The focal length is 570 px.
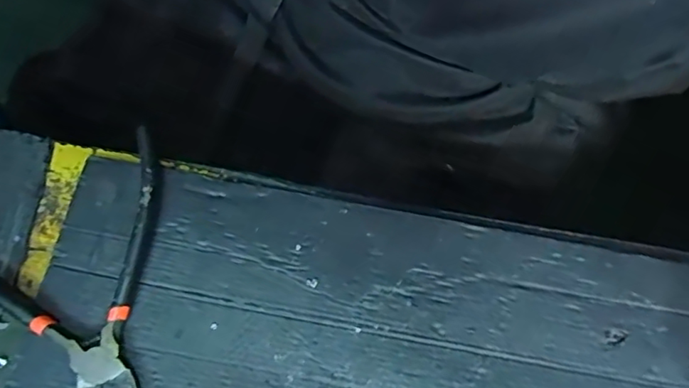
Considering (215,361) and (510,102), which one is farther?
(510,102)

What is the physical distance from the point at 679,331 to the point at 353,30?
0.879 ft

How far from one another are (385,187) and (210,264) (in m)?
0.190

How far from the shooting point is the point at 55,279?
0.299 metres

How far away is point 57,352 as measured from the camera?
0.280 m

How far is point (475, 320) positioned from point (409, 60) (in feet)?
0.595

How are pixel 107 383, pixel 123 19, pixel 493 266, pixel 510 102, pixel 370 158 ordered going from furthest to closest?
pixel 123 19
pixel 370 158
pixel 510 102
pixel 493 266
pixel 107 383

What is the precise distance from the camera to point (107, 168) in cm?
31.3

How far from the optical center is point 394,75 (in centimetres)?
39.7

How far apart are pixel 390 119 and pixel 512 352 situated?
0.194m

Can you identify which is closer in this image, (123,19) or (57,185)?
(57,185)

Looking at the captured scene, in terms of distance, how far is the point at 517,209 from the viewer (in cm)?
42.8

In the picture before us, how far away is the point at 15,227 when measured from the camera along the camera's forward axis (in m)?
0.304

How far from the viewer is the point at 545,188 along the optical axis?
0.426 m

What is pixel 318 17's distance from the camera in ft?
1.330

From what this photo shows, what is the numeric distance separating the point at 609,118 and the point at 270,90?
0.845 ft

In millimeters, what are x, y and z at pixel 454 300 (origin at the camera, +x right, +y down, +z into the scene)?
(58, 56, 301)

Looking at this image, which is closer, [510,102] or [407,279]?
[407,279]

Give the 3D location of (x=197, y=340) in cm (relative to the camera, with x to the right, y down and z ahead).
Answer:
(-7.6, 7.5, 29.0)

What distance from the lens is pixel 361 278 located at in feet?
0.994

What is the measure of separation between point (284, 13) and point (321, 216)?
0.598 ft

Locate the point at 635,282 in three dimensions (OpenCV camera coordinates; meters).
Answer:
(0.155, 0.047, 0.309)

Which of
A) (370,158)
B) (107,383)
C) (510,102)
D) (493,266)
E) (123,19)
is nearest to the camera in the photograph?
(107,383)
